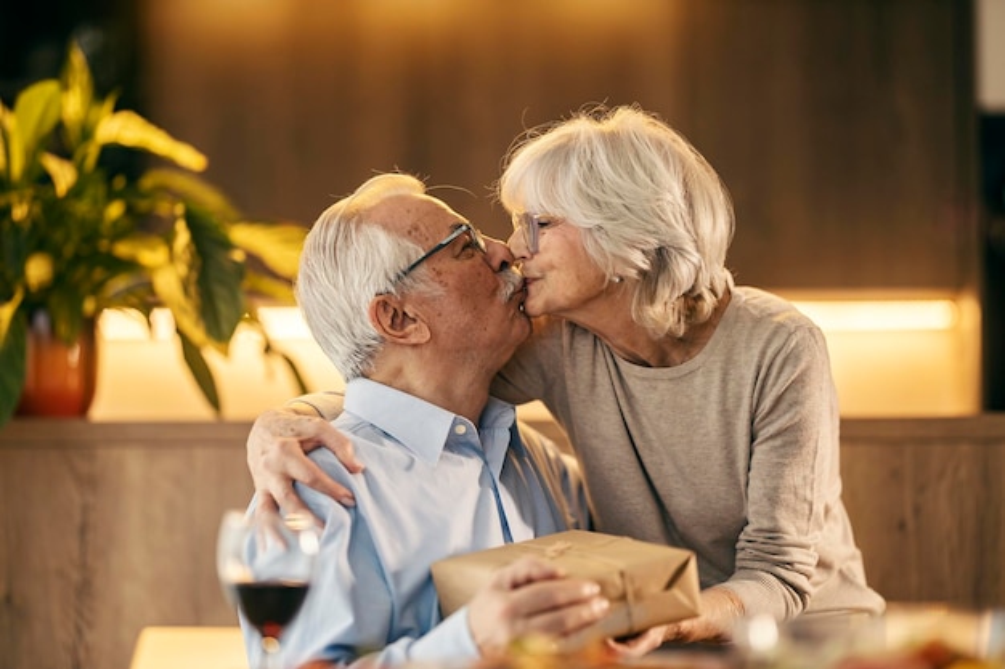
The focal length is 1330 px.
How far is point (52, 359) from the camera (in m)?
3.26
